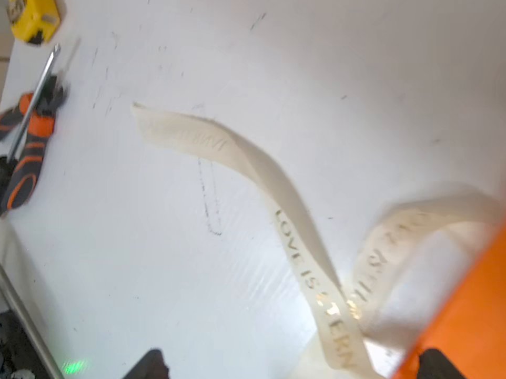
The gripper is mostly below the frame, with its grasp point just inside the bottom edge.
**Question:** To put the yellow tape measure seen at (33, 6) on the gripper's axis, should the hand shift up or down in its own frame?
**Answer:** up

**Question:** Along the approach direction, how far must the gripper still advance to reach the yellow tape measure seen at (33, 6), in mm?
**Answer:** 305 mm

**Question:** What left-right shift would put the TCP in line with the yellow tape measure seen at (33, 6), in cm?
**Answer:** 24.2 cm to the left

